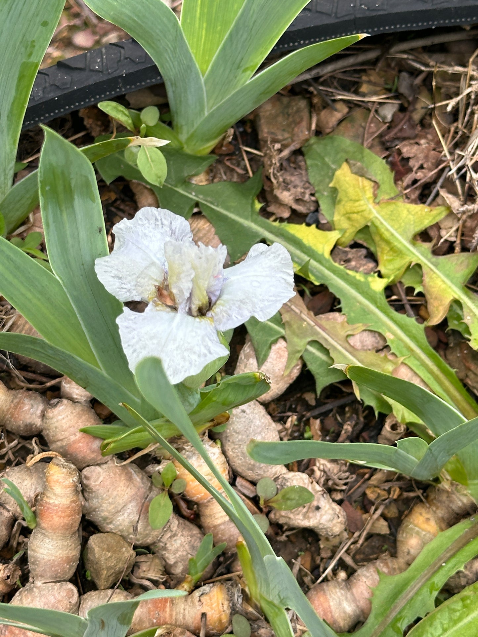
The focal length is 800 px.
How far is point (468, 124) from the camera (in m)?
0.584
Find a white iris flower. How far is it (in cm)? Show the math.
Location: (187, 290)
Edges: (99, 278), (288, 299)
Span in the image = √((288 - 99)² + (299 - 278)²) = 190 px
Actual span ≈ 10.0 cm
Depth = focal length · actual span / span in the image = 800 · 10.0 / 190 = 42.1 cm
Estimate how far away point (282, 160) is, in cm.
58.0
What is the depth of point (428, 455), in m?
0.455
